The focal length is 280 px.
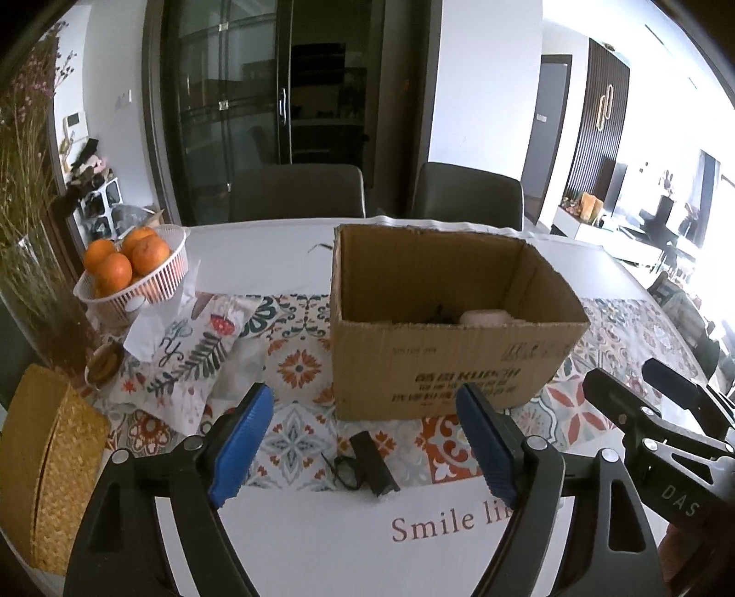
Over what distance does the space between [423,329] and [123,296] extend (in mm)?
444

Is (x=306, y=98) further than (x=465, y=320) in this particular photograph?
Yes

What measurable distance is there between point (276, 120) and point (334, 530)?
1.615 metres

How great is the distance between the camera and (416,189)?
826 millimetres

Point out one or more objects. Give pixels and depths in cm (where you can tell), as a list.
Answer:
- cord [353,487]
- floral cloth [184,353]: 26.7 cm
- woven box [46,464]
- open cardboard box [455,362]: 21.5 cm

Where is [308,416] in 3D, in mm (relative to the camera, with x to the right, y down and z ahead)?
(-61, 114, 290)

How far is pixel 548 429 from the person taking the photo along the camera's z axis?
0.275 meters

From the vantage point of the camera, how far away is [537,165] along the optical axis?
2789mm

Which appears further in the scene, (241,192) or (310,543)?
(241,192)

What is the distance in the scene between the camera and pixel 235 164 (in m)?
1.336

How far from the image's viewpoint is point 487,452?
3.14 inches

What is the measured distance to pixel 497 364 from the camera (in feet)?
0.731

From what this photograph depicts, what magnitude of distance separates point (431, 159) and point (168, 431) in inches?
60.16

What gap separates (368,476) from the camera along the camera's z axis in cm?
22.3

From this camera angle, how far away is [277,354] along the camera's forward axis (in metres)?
0.351

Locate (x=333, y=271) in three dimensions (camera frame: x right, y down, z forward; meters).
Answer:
(-0.025, -0.033, 0.227)

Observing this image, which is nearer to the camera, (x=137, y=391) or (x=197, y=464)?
(x=197, y=464)

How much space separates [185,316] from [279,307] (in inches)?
5.99
